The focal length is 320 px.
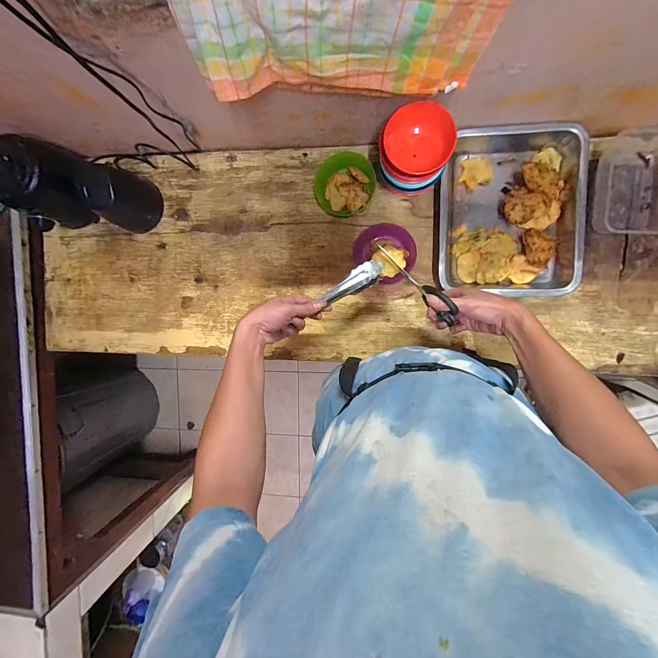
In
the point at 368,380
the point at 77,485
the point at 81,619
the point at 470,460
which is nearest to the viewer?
the point at 470,460

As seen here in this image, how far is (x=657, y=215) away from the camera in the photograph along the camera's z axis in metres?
0.588

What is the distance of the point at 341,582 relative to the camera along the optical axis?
0.180 meters

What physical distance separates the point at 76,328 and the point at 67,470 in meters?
0.607

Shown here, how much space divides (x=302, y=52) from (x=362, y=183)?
26.5 cm

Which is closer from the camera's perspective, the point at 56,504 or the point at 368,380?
the point at 368,380

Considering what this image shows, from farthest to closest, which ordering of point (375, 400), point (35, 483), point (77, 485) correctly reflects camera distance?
point (77, 485)
point (35, 483)
point (375, 400)

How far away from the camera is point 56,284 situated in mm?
745

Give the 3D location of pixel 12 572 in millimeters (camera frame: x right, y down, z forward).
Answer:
(-924, 710, 932)

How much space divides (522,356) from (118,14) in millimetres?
655

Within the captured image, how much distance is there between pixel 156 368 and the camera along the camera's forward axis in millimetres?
1522

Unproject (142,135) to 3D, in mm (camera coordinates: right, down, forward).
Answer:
(-360, -375, 617)

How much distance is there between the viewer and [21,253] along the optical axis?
0.719 m

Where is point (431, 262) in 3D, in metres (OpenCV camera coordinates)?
(0.206, -0.134, 0.639)

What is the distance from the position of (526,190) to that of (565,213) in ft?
0.302

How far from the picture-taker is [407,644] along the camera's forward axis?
146 mm

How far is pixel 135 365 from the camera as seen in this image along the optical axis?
150.2 centimetres

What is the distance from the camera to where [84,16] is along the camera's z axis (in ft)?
1.191

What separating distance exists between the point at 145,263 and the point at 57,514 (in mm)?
684

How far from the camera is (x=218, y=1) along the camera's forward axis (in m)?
0.328

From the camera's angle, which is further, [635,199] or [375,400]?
[635,199]

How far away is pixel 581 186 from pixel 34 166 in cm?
97.8

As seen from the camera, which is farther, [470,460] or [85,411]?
[85,411]
